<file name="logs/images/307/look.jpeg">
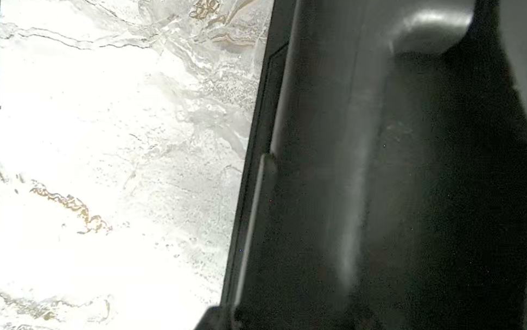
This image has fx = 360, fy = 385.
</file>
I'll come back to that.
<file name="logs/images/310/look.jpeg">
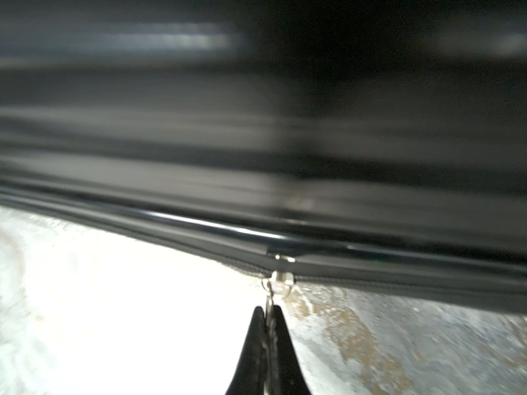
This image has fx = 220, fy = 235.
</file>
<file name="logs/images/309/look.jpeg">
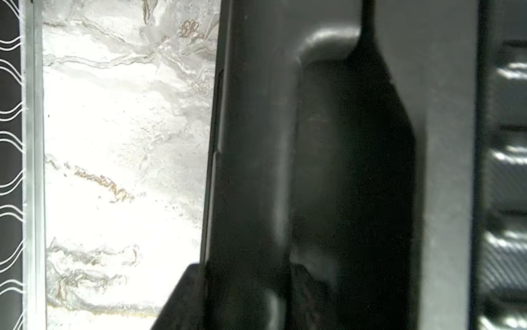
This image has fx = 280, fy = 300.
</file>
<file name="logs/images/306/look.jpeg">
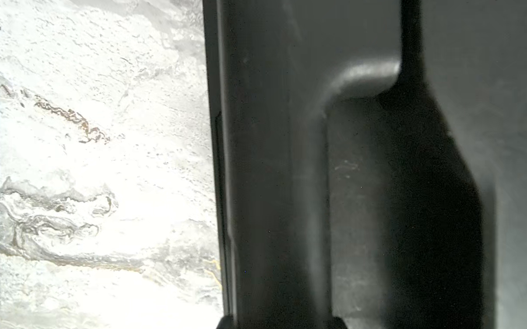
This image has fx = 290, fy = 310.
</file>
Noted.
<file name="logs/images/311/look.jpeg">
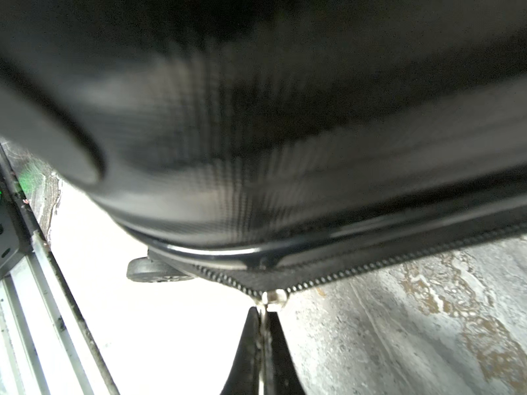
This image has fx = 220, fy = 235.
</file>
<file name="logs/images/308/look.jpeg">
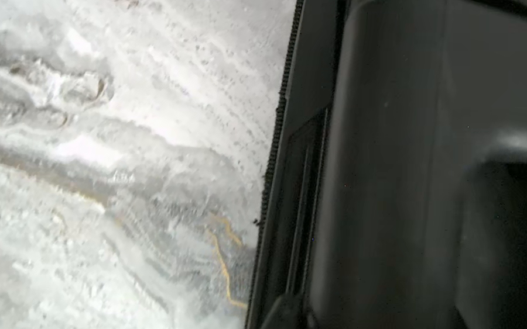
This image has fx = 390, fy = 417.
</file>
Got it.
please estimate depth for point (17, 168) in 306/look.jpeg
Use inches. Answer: 11 inches
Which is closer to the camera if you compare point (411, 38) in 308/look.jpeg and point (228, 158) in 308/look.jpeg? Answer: Point (411, 38) in 308/look.jpeg
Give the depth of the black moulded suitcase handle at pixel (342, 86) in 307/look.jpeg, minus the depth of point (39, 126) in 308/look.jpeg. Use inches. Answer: -8 inches
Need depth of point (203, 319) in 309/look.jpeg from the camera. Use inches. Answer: 3 inches
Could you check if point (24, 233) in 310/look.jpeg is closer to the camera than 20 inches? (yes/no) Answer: Yes
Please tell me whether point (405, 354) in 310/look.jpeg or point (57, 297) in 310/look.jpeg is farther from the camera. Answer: Point (57, 297) in 310/look.jpeg
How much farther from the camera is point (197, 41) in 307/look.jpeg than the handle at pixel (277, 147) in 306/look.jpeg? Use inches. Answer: 8 inches
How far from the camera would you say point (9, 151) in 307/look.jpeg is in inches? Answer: 12 inches
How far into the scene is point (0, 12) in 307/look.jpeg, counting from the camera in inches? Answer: 12 inches
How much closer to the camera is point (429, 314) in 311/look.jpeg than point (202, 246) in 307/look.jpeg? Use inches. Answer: 6 inches
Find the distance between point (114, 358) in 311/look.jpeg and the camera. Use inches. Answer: 7 inches
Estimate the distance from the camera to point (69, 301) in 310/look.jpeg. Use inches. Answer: 9 inches
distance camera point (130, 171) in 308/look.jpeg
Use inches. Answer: 11 inches
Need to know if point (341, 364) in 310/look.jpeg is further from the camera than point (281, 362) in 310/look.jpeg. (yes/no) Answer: Yes
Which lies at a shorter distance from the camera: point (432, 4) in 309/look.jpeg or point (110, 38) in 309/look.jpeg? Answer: Point (432, 4) in 309/look.jpeg
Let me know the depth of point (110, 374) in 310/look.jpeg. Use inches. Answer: 7 inches
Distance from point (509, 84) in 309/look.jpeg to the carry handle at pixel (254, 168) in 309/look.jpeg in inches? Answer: 3 inches
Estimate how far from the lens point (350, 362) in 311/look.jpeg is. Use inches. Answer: 6 inches
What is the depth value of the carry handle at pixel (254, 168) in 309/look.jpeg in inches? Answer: 3 inches
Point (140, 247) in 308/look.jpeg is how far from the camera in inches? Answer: 11 inches
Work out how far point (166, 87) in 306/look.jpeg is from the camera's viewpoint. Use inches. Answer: 11 inches
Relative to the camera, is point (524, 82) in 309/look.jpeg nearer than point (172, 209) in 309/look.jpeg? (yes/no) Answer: Yes
